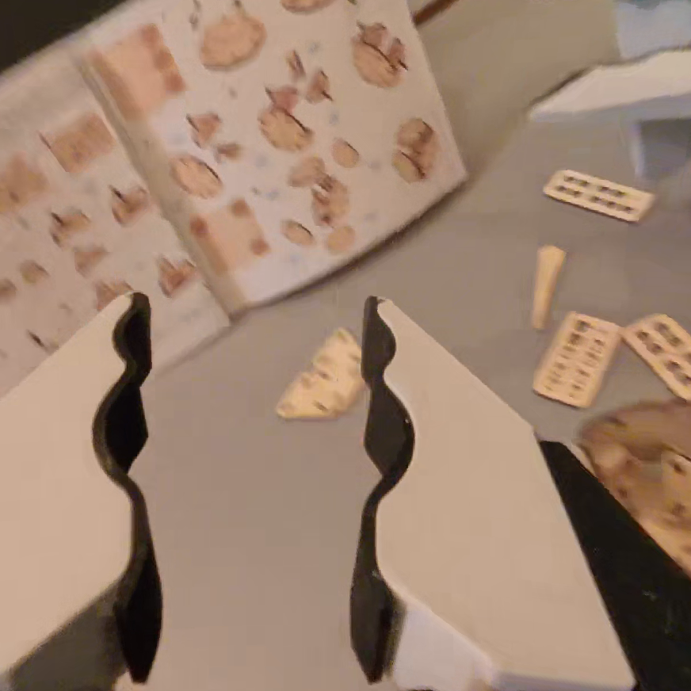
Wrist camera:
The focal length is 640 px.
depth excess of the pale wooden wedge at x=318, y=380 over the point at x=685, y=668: 28 centimetres
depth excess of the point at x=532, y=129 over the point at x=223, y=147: 11 centimetres
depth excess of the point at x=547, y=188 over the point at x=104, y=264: 8 centimetres
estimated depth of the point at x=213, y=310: 37 centimetres
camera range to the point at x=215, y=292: 38 centimetres
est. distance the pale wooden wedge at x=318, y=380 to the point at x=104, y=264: 13 centimetres
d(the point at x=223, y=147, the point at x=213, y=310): 9 centimetres
